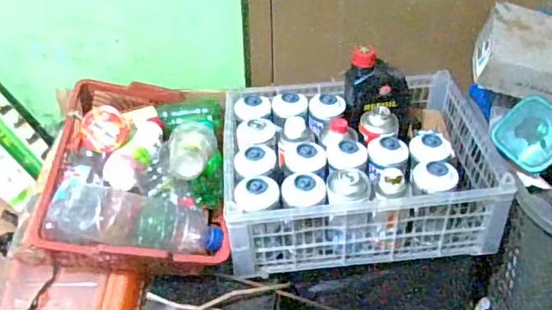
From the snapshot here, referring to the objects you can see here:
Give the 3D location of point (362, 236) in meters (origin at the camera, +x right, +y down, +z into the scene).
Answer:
(0.132, 0.124, 0.782)

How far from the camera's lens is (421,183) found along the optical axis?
2.469 ft

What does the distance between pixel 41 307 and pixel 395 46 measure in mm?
730

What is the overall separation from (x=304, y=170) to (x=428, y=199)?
0.613 feet

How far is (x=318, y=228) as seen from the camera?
765 mm

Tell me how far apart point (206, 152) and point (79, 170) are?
7.96 inches

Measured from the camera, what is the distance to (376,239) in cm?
78.9

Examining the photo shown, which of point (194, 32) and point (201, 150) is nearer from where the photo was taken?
point (201, 150)

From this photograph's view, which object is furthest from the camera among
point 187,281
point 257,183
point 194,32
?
point 194,32

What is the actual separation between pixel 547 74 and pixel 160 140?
0.602 metres

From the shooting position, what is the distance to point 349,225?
75.5cm

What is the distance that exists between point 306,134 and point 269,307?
0.922 ft

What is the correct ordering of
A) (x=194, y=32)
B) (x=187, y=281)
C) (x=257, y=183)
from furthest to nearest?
(x=194, y=32), (x=187, y=281), (x=257, y=183)

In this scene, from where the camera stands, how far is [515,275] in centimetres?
83.9

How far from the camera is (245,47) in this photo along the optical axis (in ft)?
3.067

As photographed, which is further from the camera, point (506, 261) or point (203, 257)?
point (506, 261)

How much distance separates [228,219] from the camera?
72.2cm

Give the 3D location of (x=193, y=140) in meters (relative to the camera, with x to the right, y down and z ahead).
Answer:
(-0.119, -0.022, 0.758)

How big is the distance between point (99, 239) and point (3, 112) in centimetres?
37.6

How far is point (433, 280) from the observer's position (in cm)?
91.0

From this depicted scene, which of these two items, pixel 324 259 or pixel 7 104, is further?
pixel 7 104

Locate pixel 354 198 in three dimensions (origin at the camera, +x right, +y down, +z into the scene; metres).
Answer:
(0.115, 0.062, 0.744)

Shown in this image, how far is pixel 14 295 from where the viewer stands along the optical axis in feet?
2.535
